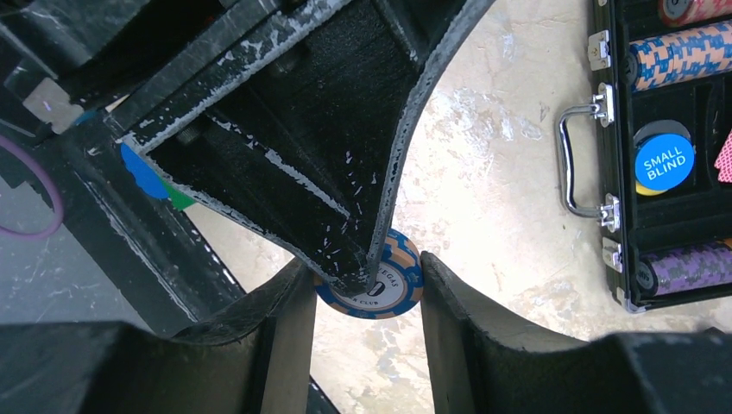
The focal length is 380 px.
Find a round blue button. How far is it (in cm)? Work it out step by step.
Location: (664, 157)
Edge pixels: (635, 162), (693, 162)
Size in pixels = 693 − 635 = 58 px
True size ≈ 5.0 cm
Distance from the camera = focal length × true size / size in pixels = 380 × 5.0 / 58 = 32.8 cm
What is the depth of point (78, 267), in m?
0.388
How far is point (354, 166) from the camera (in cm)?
9.4
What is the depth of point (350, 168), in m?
0.094
